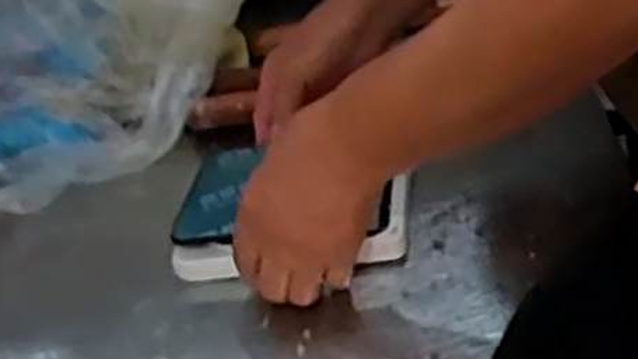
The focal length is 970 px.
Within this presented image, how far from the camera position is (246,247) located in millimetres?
676

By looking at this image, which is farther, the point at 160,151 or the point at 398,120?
the point at 160,151

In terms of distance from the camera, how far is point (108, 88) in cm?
93.6

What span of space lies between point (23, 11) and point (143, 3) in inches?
4.26

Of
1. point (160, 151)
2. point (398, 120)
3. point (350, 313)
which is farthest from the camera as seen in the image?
point (160, 151)

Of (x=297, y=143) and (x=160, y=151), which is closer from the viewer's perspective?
(x=297, y=143)

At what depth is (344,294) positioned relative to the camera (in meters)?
0.697

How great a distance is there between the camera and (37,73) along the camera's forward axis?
0.915 metres

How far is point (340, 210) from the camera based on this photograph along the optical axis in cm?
62.5

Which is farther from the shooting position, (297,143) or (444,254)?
(444,254)

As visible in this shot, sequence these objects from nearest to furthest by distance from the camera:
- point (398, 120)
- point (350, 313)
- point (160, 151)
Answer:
point (398, 120), point (350, 313), point (160, 151)

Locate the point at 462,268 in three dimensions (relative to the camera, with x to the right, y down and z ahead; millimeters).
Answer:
(103, 64, 693)

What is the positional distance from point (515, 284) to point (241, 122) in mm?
339

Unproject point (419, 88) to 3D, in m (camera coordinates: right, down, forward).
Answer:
(0.058, -0.053, 0.562)

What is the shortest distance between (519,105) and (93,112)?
490 millimetres

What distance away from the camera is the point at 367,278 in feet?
2.304

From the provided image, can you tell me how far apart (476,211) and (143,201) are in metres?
0.301

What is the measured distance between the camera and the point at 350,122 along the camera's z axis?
0.594 meters

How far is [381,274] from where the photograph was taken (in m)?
0.705

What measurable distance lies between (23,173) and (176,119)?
0.134 m

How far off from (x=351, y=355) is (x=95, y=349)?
181mm

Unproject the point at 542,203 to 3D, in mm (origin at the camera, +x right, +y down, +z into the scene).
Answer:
(174, 19, 748)

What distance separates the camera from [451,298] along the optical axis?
672 mm
